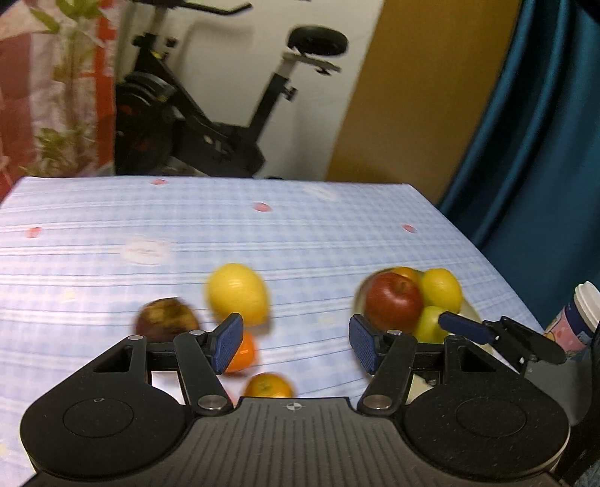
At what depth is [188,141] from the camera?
3.396ft

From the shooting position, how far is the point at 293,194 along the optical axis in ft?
1.576

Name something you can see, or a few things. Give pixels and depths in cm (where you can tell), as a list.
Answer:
- yellow lemon [441, 289]: 30.0 cm
- cream plate [471, 311]: 31.7 cm
- red apple [394, 302]: 25.8 cm
- table [300, 232]: 40.2 cm
- green fruit [429, 324]: 26.5 cm
- paper cup [579, 315]

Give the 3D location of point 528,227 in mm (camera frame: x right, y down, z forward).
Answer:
(493, -51, 438)

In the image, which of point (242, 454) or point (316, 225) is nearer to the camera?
point (242, 454)

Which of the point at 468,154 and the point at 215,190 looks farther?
the point at 468,154

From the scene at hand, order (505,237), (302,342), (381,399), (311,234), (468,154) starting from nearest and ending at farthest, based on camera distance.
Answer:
(381,399)
(302,342)
(311,234)
(505,237)
(468,154)

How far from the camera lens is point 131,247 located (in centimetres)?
30.3

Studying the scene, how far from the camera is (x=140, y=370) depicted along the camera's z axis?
0.069m

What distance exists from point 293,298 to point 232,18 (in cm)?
126.8

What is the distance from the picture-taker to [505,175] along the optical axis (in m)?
0.515

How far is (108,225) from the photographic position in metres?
0.318

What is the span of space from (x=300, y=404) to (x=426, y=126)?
683 mm

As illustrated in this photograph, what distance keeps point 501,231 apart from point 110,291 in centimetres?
72.9

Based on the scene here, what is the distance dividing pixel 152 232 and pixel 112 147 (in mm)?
939

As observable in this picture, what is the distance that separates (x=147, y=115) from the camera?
0.927m

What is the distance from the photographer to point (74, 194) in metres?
0.344

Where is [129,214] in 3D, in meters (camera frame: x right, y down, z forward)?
(-0.232, -0.053, 0.344)
